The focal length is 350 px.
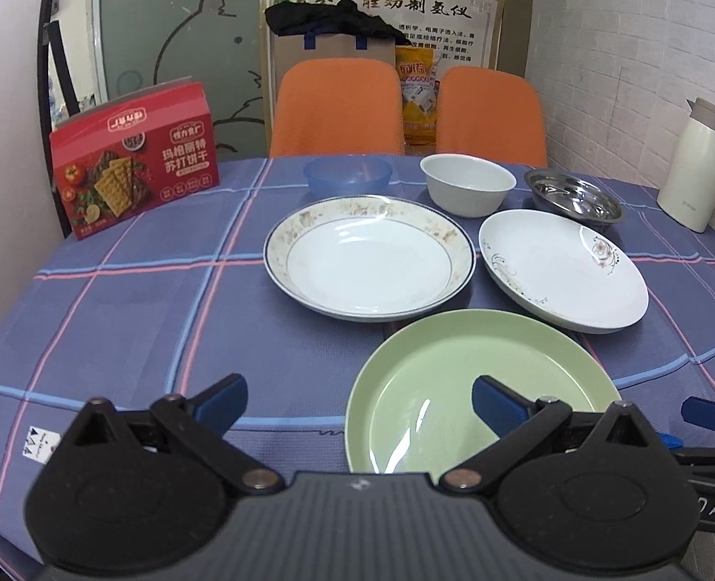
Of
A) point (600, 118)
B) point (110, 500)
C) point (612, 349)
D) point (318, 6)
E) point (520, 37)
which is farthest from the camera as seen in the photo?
point (520, 37)

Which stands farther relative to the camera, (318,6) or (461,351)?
(318,6)

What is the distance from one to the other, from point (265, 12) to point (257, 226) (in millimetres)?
1098

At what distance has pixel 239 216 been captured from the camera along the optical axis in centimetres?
37.8

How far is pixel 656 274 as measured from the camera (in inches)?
12.18

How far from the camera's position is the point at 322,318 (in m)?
0.257

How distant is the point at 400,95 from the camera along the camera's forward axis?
32.40 inches

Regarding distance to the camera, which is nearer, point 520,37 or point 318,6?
point 318,6

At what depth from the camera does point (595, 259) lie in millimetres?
307

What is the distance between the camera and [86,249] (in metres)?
0.336

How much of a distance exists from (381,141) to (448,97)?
0.815 ft

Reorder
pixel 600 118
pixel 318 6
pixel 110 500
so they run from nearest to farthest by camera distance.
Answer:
pixel 110 500
pixel 600 118
pixel 318 6

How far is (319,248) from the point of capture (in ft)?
1.035

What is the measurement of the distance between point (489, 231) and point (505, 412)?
235 mm

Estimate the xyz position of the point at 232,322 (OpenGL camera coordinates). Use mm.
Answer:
(-95, -24, -252)

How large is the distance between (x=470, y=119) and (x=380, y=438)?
0.958 metres

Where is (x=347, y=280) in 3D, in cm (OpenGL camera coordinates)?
(-0.8, 0.8, -28.7)

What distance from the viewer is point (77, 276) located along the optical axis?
0.970ft

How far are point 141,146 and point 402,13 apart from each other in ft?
3.914

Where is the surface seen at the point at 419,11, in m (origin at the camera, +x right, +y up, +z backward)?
(0.234, 1.082, -1.004)

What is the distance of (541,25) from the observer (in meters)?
0.916

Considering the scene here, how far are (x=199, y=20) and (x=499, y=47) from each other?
1.249 metres

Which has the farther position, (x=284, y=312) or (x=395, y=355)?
(x=284, y=312)
